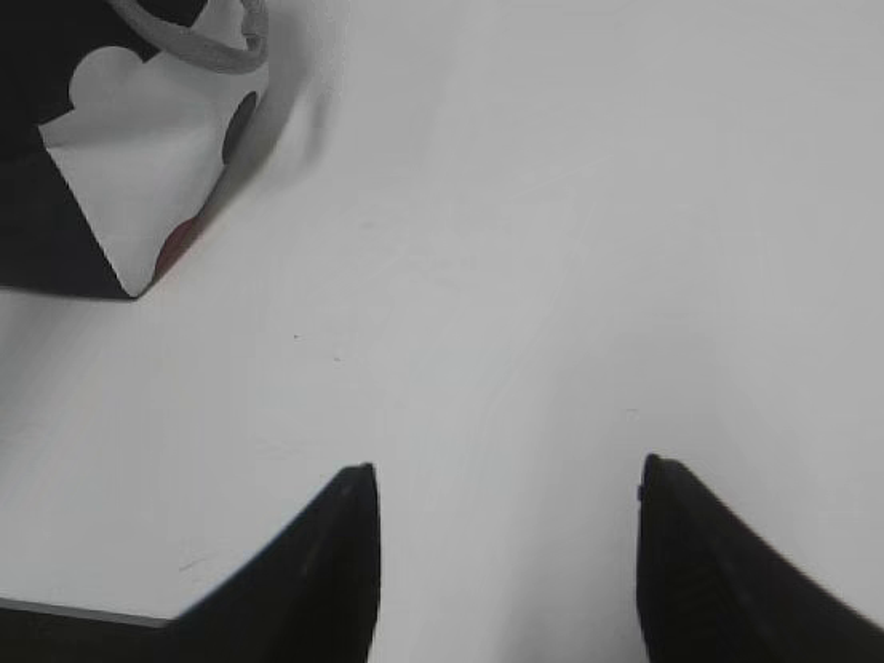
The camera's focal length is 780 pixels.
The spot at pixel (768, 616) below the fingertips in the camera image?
yes
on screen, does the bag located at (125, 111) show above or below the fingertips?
above
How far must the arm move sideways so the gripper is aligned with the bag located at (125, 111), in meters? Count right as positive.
-0.186
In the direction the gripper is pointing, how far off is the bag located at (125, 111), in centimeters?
31.7
